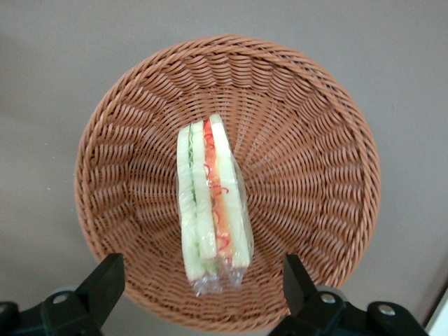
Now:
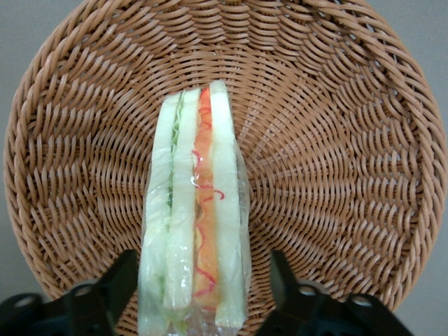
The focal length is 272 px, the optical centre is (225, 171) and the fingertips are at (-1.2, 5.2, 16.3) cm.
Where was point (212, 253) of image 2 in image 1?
[225, 225]
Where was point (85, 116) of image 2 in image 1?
[123, 149]
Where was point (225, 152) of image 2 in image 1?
[225, 162]
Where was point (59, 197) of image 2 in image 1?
[111, 209]
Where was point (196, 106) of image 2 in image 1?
[202, 134]
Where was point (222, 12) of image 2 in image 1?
[212, 69]
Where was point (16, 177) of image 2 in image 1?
[84, 197]
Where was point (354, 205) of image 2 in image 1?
[325, 189]
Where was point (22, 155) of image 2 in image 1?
[87, 181]
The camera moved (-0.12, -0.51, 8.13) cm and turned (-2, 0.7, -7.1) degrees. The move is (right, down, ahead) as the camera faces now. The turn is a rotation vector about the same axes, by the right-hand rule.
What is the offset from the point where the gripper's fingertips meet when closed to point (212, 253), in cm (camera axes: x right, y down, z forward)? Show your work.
In image 1: (225, 225)
Lens distortion: small
Without the rotation = (225, 225) rotated by (2, -0.7, 7.1) degrees = (216, 215)
Parallax in y = 215 - 253 = -38 px
Pixels from centre = 215 - 171 = 44 px
Depth = (focal length * move down - pixels from centre * move ahead) / parallax = (272 * (-0.51) - 44 * 8.13) / (-38) = (-138.72 - 357.72) / (-38) = -496.44 / (-38) = 13.1 cm
Right of the camera = (x - centre x) * depth / focal length = (212 - 225) * 13.1 / 272 = -0.6 cm
Down from the camera = (y - centre y) * depth / focal length = (253 - 171) * 13.1 / 272 = 3.9 cm
Offset = (right, down, depth) - fingertips = (-0.6, 3.9, 13.1) - (-1.2, 5.2, 16.3) = (0.6, -1.3, -3.2) cm
Would the fingertips close on that exact spot? maybe
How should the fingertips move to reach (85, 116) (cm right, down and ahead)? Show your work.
In image 1: (123, 149)
Lens distortion: small
Without the rotation = (123, 149) rotated by (2, -0.7, 7.1) degrees = (123, 127)
Parallax in x = 123 - 85 = 38 px
Pixels from centre = 123 - 225 = -102 px
Depth = (focal length * move right - pixels from centre * move ahead) / parallax = (272 * (-0.12) - (-102) * 8.13) / 38 = (-32.64 - (-829.26)) / 38 = 796.62 / 38 = 21.0 cm
Right of the camera ~ -11.0 cm
Down from the camera ~ -4.3 cm
Offset = (right, down, depth) - fingertips = (-11.0, -4.3, 21.0) - (-1.2, 5.2, 16.3) = (-9.8, -9.5, 4.7) cm
Would the fingertips close on that exact spot? no
